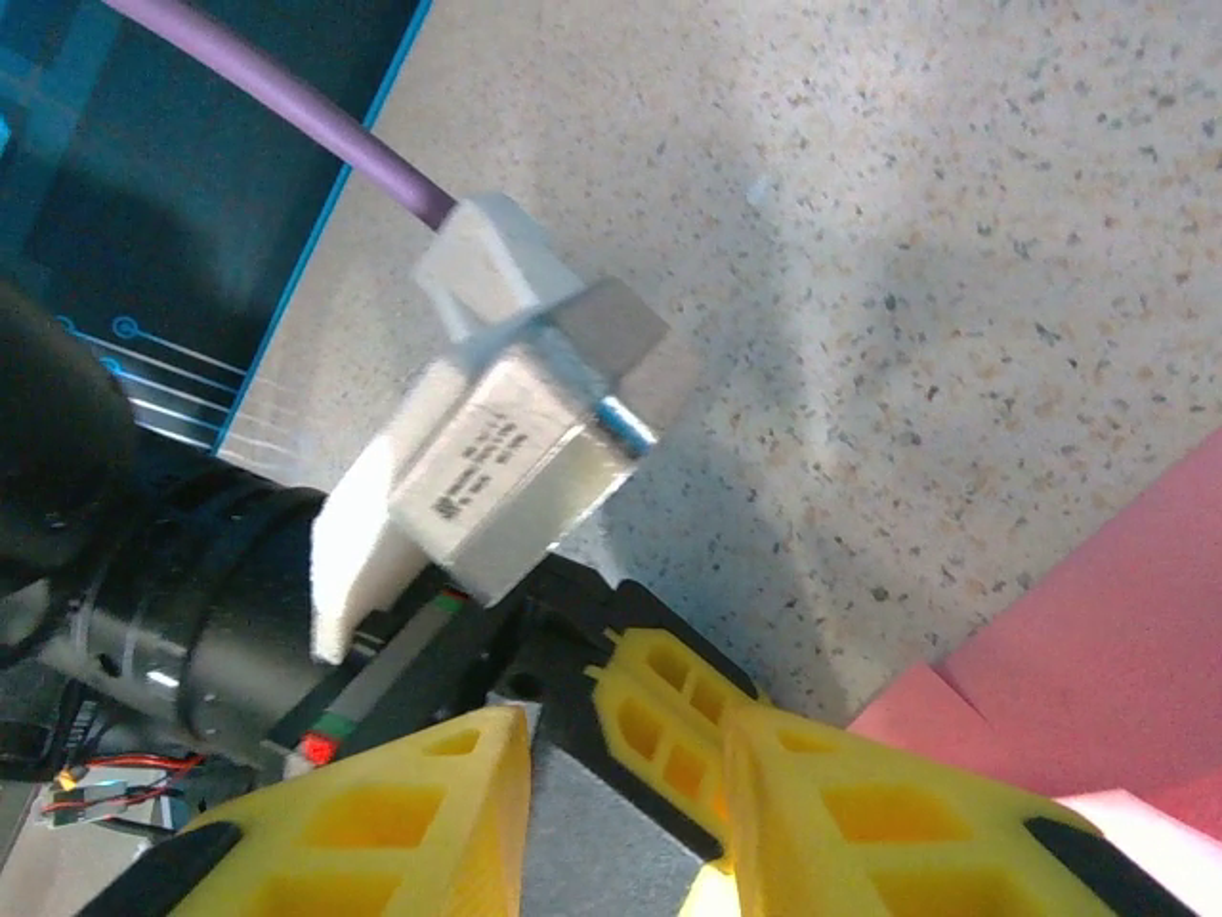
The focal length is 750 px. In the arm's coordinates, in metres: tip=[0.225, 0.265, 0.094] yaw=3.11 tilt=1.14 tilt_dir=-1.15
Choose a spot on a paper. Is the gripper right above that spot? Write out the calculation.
Paper: at (1108, 631)
Where the gripper would land: (925, 789)
Gap right in the picture ≈ 0.039 m
Gap up in the picture ≈ 0.024 m
Picture right, in the arm's axes = (cos(yaw), sin(yaw)) = (cos(3.11), sin(3.11)) = (-1.000, 0.032)
Picture up, in the arm's axes = (-sin(yaw), cos(yaw)) = (-0.032, -1.000)
Move = gap right · picture right + gap up · picture up = 0.039 · (-1.000, 0.032) + 0.024 · (-0.032, -1.000) = (-0.040, -0.023) m
Target = tip + move = (0.225, 0.265) + (-0.040, -0.023) = (0.185, 0.242) m
Length of the move = √((-0.040)² + (-0.023)²) = 0.046 m
Lined up (within 0.02 m)? 0.046 ≥ 0.02, so no
